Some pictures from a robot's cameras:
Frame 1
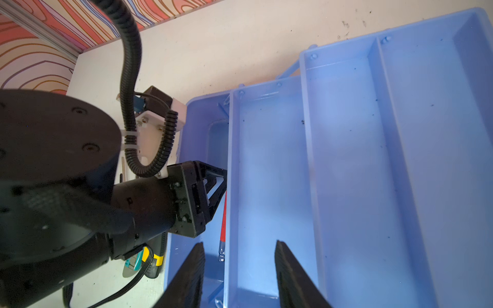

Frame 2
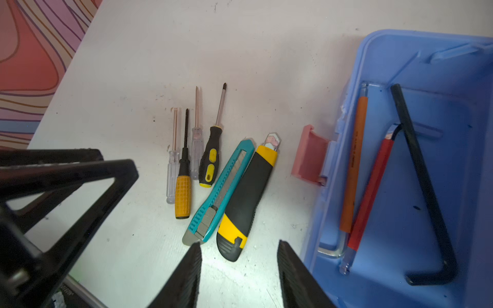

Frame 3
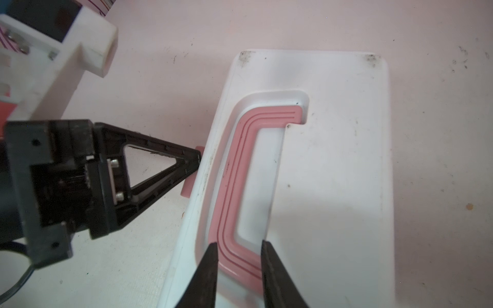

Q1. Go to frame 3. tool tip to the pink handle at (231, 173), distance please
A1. about 6.4 cm

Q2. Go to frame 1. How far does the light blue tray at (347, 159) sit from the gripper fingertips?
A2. about 11.8 cm

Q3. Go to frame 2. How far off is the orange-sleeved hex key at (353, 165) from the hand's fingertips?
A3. about 18.4 cm

